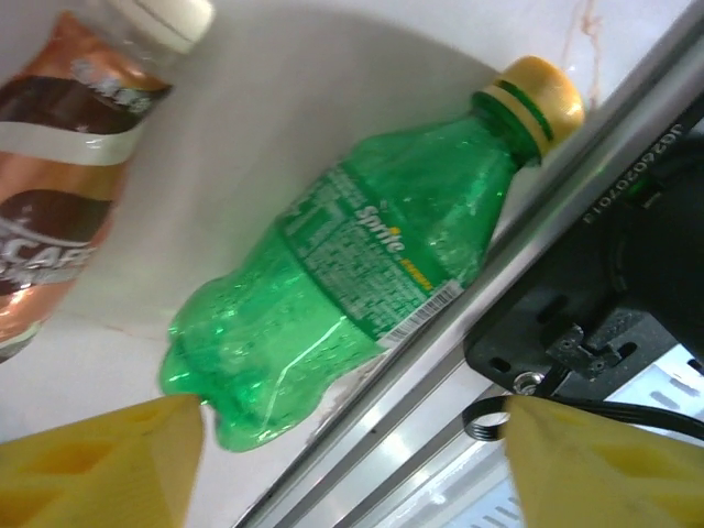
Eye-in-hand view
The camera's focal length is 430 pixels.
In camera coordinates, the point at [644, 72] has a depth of 14.9 centimetres.
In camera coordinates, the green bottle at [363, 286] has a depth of 12.5 centimetres.
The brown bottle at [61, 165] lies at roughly 13.2 centimetres from the camera.
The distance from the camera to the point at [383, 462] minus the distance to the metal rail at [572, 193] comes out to 6.9 centimetres.
